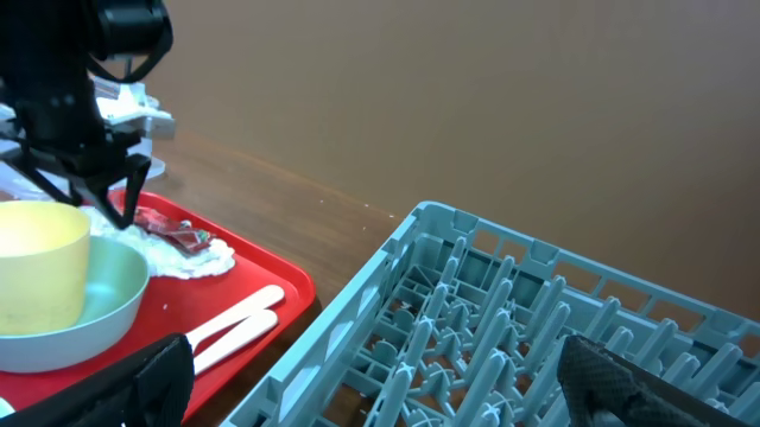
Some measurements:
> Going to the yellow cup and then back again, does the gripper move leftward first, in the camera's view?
yes
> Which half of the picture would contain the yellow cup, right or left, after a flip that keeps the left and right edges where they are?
left
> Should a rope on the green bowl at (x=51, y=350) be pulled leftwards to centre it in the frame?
no
